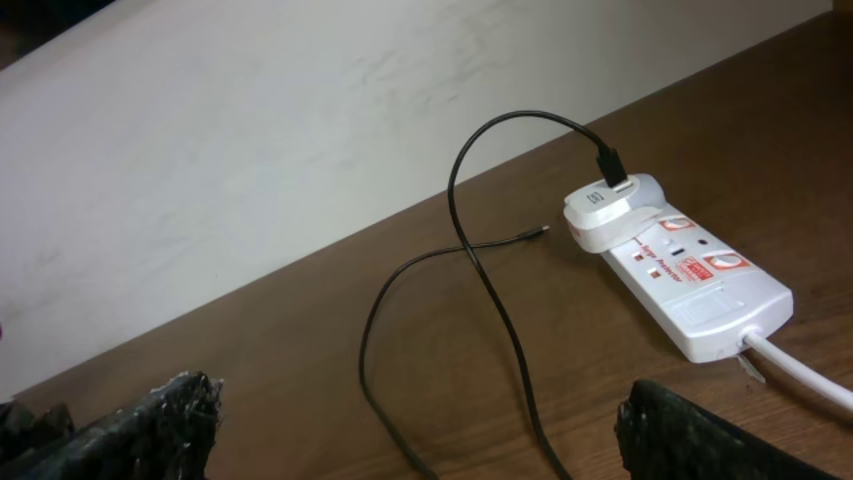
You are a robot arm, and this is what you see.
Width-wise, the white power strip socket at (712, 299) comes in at 69mm.
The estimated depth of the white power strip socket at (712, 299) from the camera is 255mm.
